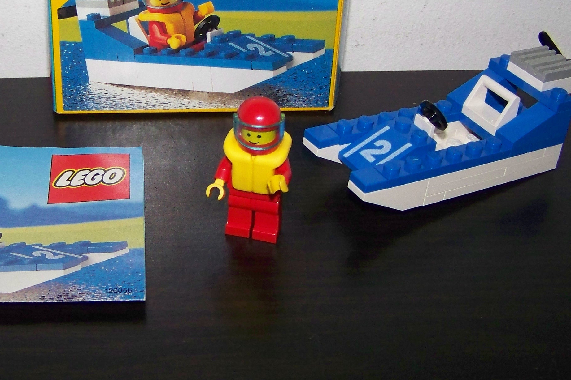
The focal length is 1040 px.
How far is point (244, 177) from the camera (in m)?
0.291
